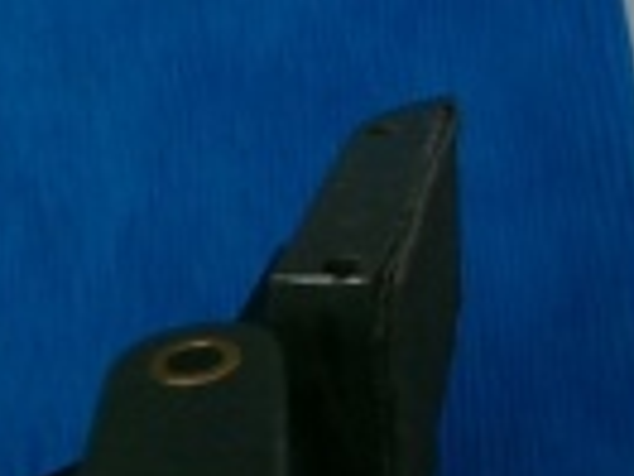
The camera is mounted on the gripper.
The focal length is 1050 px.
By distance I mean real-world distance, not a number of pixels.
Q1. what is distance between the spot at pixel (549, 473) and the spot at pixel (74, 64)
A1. 10.0 cm

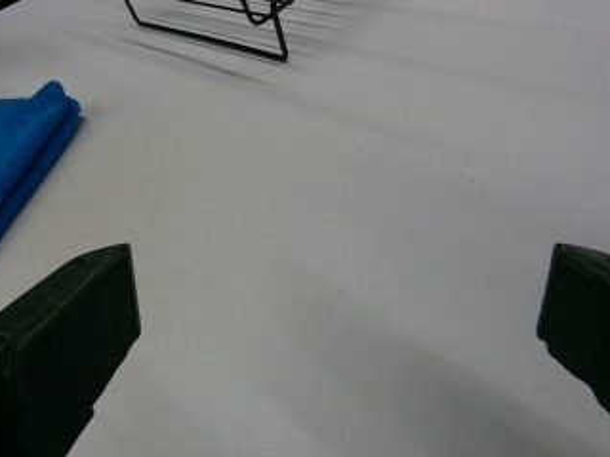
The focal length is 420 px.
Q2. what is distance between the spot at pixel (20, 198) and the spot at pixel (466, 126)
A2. 25.1 cm

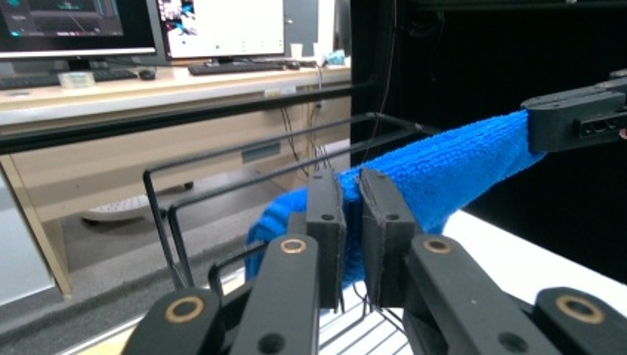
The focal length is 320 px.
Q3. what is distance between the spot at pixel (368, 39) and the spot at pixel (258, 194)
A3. 108.1 cm

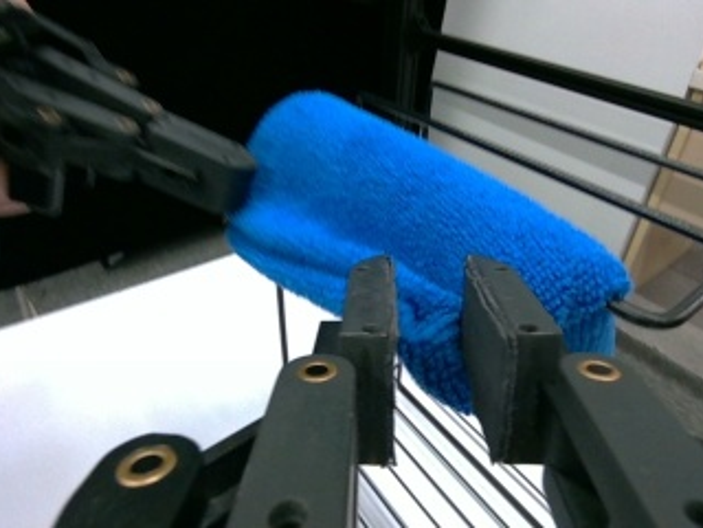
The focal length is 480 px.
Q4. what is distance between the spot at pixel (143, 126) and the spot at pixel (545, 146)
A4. 144.3 cm

